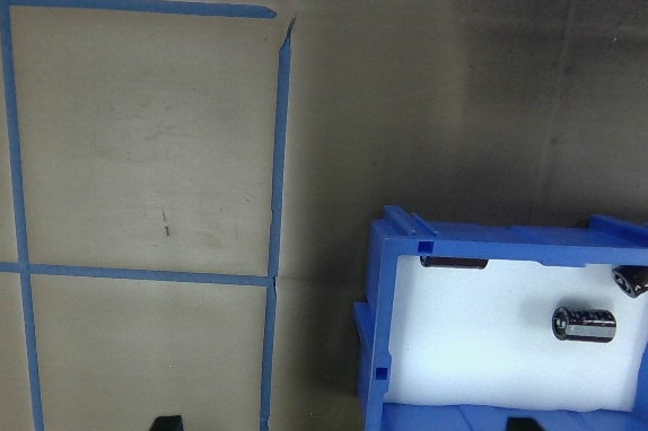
(1) Would a ruler show the black battery at pixel (574, 324) as wider than 0.5 inches? Answer in JSON.
Solution: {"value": true}
(2) How far is the black battery at pixel (574, 324) from the short blue tape strip at pixel (137, 6) in inches? Answer in JSON.
Solution: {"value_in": 18.1}
(3) What distance separates the black battery at pixel (574, 324) from the camera in inches? Answer in JSON.
Solution: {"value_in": 17.8}
